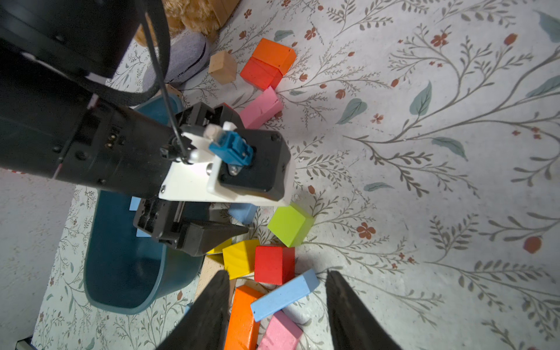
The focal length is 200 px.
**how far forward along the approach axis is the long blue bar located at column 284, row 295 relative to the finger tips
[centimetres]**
The remaining forward travel before the fingers are even with the long blue bar located at column 284, row 295 is 4.5 centimetres.

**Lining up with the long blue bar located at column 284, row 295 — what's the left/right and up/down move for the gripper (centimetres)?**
Centering the claw on the long blue bar located at column 284, row 295 means moving it 0.5 centimetres to the right and 7.9 centimetres down.

